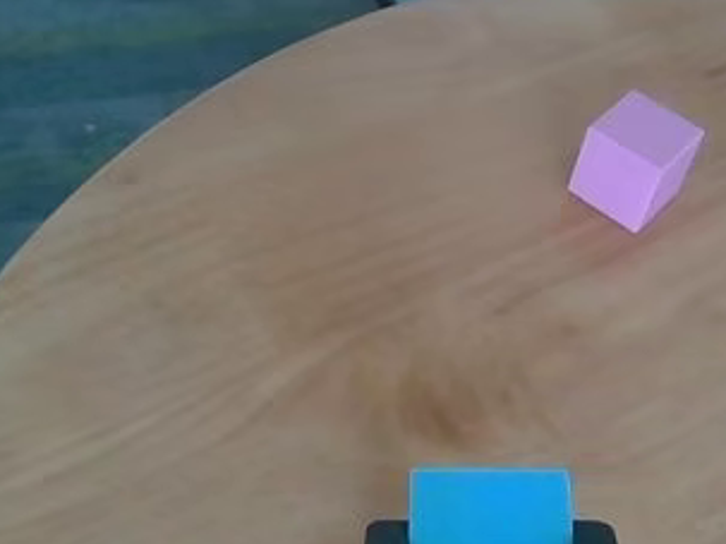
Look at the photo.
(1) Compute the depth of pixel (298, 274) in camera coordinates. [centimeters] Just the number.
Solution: 30.7
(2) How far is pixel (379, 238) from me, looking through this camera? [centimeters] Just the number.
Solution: 31.8
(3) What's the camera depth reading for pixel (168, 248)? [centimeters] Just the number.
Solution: 31.0
